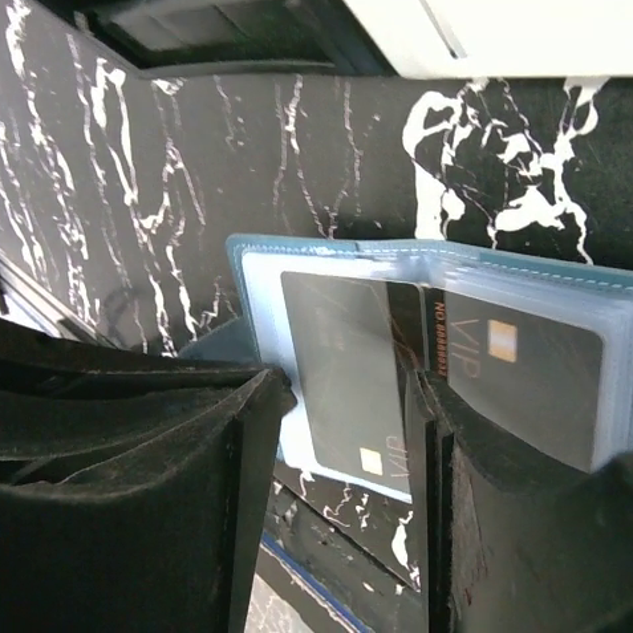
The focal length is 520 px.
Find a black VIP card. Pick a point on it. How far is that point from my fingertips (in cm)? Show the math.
Where the fingertips would meet: at (342, 378), depth ≈ 14.9 cm
Black VIP card: at (524, 368), depth ≈ 13.7 cm
Ahead = object depth - fingertip depth = 13.7 - 14.9 = -1.2 cm
Right of the fingertips ≈ 4.8 cm
Down from the fingertips ≈ -0.4 cm
Straight-line distance = sqrt(ahead^2 + right^2 + down^2) = sqrt((-1.2)^2 + 4.8^2 + (-0.4)^2) = 5.0 cm
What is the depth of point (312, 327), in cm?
18.3
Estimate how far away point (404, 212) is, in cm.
16.4
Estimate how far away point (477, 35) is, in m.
0.088
